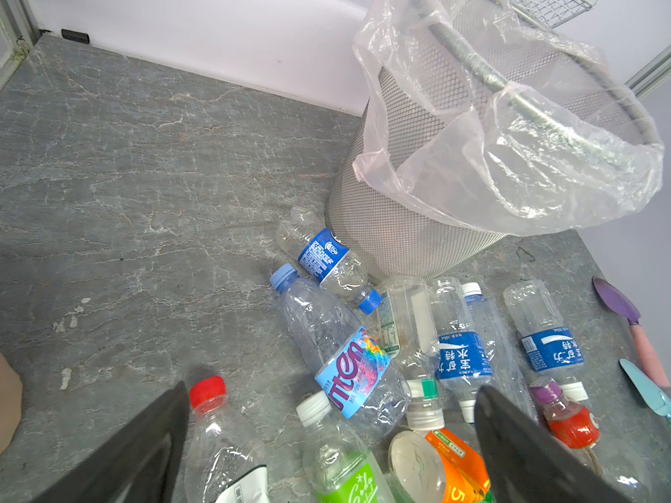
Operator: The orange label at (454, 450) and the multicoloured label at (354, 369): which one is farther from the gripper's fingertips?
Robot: The orange label.
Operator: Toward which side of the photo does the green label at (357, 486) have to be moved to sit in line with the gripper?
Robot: Left.
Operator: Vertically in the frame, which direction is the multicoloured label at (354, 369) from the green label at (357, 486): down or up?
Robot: Up.
